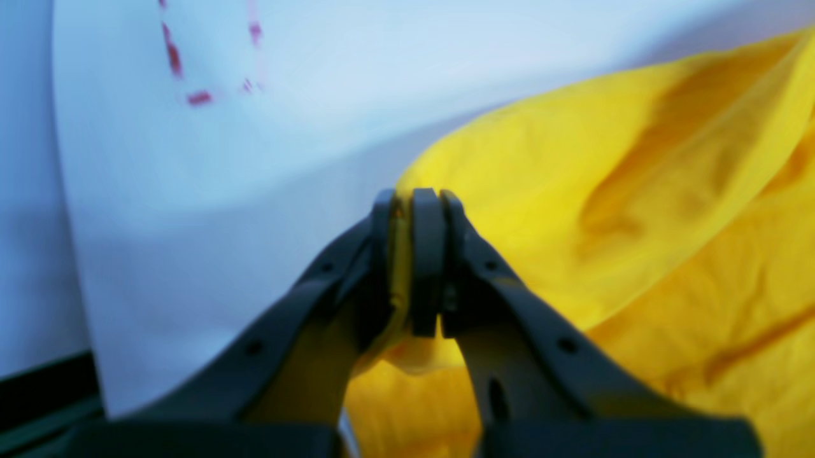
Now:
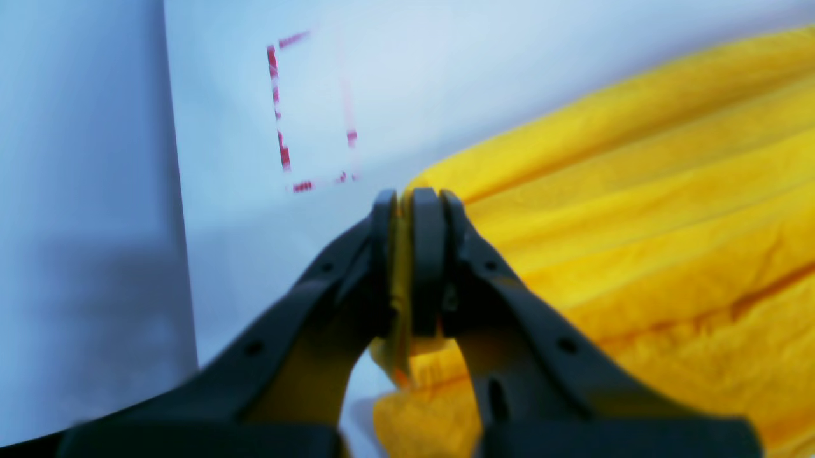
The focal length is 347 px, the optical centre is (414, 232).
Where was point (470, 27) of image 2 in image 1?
out of view
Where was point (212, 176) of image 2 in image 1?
[86, 83]
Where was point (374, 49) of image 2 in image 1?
out of view
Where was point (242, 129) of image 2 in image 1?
[121, 23]
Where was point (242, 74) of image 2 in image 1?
out of view
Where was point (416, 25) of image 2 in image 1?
out of view
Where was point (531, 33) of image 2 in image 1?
out of view
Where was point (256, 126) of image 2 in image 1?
[140, 20]
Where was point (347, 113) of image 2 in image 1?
[251, 6]
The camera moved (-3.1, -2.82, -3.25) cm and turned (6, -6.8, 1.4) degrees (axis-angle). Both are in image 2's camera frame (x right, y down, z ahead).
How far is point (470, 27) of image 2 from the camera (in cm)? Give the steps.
Match in image 1: out of view, so can't triangulate
Depth ≈ 27.9 cm
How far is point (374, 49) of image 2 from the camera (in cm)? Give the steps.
Match in image 1: out of view, so can't triangulate
Depth ≈ 30.9 cm
